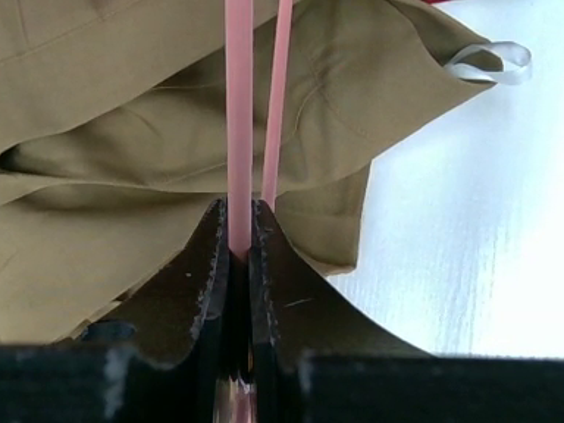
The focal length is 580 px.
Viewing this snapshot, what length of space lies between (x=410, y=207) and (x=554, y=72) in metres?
0.106

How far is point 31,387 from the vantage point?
35 mm

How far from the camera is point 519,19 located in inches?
12.55

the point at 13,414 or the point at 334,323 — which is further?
the point at 334,323

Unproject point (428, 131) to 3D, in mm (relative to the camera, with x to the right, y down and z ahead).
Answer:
(78, -42, 311)

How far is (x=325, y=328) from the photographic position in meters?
0.076

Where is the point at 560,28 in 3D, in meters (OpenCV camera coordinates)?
(0.149, -0.098, 0.315)

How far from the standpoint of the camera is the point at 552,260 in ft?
0.937

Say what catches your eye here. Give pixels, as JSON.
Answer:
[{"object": "skirt", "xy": [103, 85]}]

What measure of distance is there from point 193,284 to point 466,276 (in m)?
0.223

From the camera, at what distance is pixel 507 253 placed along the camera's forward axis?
0.950 ft

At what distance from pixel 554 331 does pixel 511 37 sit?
0.157 metres

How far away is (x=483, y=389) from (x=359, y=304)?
25.8cm

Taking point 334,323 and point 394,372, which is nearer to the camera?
point 394,372

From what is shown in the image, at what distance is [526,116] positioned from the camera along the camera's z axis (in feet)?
1.003

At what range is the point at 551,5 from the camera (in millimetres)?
318

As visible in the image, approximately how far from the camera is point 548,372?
38 millimetres
